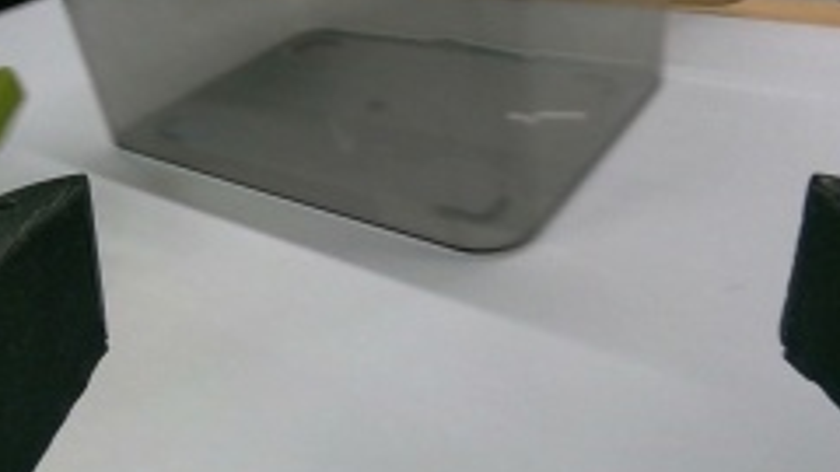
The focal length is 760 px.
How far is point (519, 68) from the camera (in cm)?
22.1
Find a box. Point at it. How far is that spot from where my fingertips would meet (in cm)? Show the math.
Where the fingertips would meet: at (432, 201), depth ≈ 11.2 cm
Box: at (372, 26), depth ≈ 23.1 cm
Forward = object depth - fingertip depth = 23.1 - 11.2 = 11.9 cm
Right of the fingertips ≈ -0.9 cm
Down from the fingertips ≈ -4.6 cm
Distance = √(forward² + right² + down²) = √(11.9² + (-0.9)² + (-4.6)²) = 12.8 cm
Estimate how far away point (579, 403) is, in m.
0.19
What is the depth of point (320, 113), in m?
0.26
